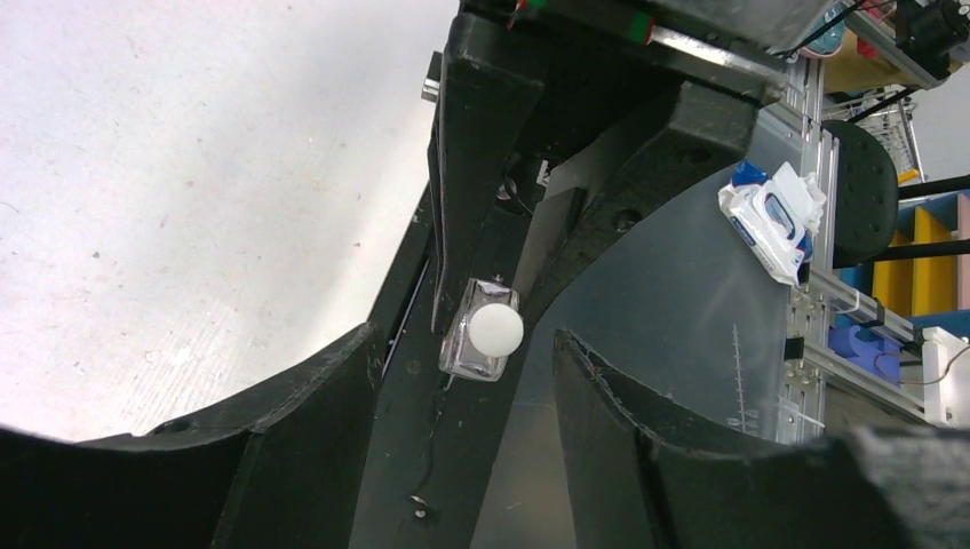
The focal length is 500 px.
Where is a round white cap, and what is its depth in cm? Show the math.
Pixel: (497, 331)
Edges: (468, 330), (523, 330)
Apparent size = 523 − 468 = 55 px
Real size ≈ 1.6 cm
Depth = focal length × real size / apparent size = 500 × 1.6 / 55 = 14.5 cm
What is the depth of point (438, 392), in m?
0.48
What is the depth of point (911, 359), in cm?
77.5
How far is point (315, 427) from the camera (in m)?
0.09
